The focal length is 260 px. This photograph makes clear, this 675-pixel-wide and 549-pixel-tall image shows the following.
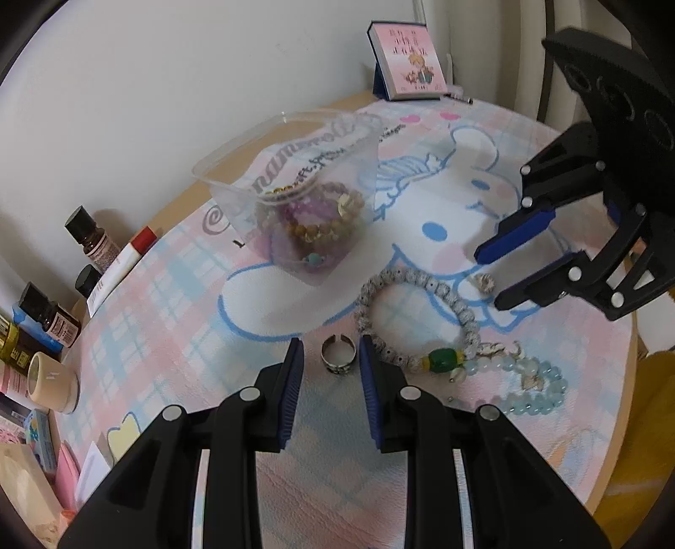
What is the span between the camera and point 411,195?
0.185 meters

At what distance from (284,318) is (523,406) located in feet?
0.467

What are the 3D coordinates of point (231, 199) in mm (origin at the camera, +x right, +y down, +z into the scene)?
(-50, -41, 115)

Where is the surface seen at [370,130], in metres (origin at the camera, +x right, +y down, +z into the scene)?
(0.021, -0.089, 0.131)

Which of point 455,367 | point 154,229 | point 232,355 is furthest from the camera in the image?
point 154,229

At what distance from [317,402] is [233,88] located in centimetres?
37.9

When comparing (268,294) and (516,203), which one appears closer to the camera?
(268,294)

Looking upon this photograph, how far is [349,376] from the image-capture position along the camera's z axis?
12.3 cm

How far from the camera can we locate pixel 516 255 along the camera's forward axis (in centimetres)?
14.7

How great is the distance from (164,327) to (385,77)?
452 mm

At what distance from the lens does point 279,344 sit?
0.138 m

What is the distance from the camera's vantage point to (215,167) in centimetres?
13.5

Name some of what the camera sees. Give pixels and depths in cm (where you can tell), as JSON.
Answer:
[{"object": "pale blue bead bracelet", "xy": [527, 380]}, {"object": "clear plastic box", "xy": [295, 186]}, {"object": "silver ring", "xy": [336, 358]}, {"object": "pink boxed book", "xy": [407, 67], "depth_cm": 29.8}, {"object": "green bead", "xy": [443, 360], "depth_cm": 11.2}]

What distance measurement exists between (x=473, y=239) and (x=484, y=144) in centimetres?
18.4

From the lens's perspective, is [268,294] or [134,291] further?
[134,291]

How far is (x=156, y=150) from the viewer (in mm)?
231

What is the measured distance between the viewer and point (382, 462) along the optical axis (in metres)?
0.096

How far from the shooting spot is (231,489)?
0.138ft
